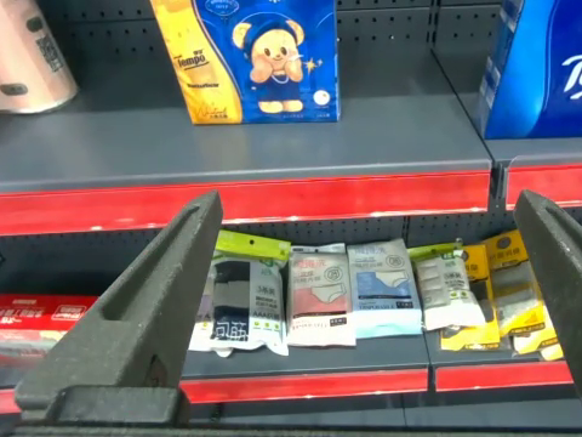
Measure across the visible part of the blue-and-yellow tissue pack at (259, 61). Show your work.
True size ≈ 16.1 cm
Opposite edges: (171, 61), (336, 61)
Apparent size = 336 - 171 = 165 px
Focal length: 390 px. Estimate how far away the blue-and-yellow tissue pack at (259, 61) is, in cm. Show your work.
Depth = focal length · true size / apparent size = 390 · 16.1 / 165 = 38.1 cm
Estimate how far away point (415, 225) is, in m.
0.819
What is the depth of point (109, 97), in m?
0.494
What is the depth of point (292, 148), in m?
0.397
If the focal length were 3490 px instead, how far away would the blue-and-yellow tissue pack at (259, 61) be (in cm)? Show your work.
Depth = focal length · true size / apparent size = 3490 · 16.1 / 165 = 340.5 cm
